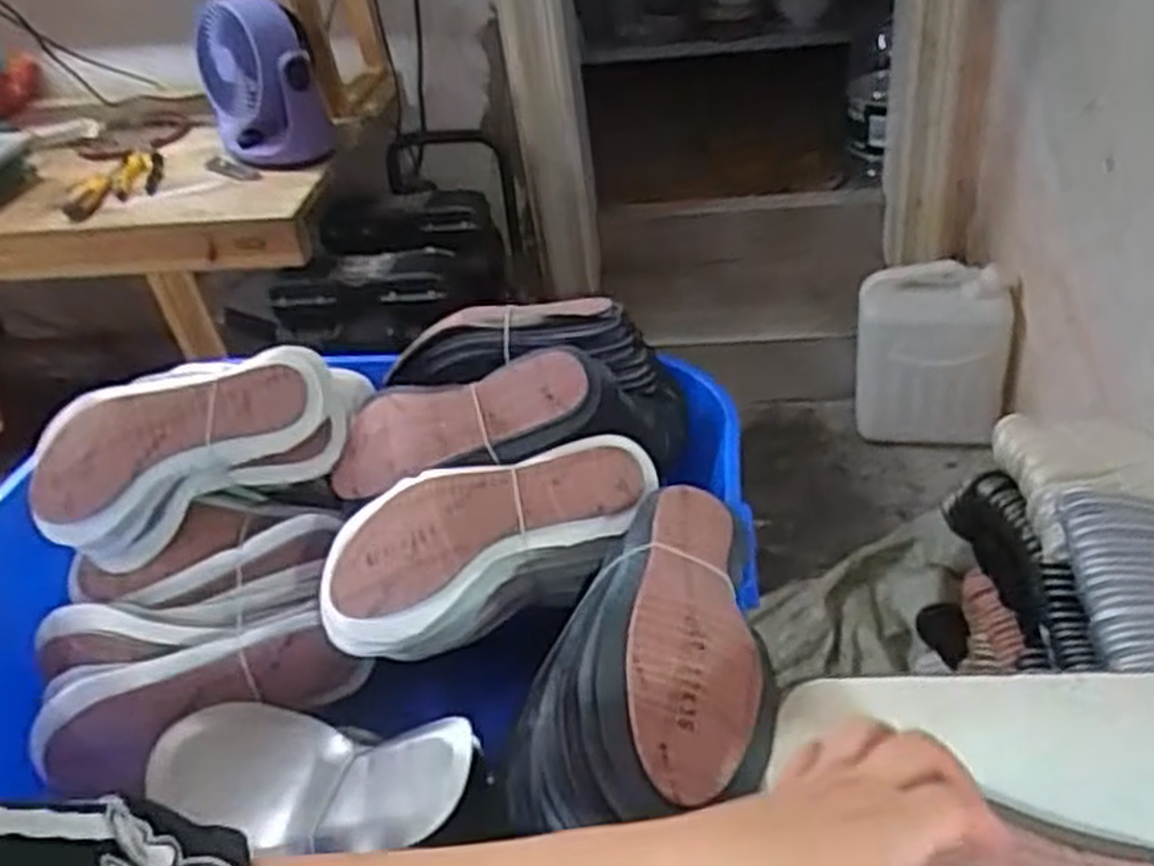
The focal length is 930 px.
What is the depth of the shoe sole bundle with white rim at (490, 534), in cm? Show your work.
Edges: (320, 599), (659, 486)
Actual span ≈ 27.0 cm
Apparent span = √((659 − 320)² + (599 − 486)²) = 357 px
Distance from the camera = focal length × actual span ÷ apparent span = 930 × 27.0 ÷ 357 = 70.3 cm
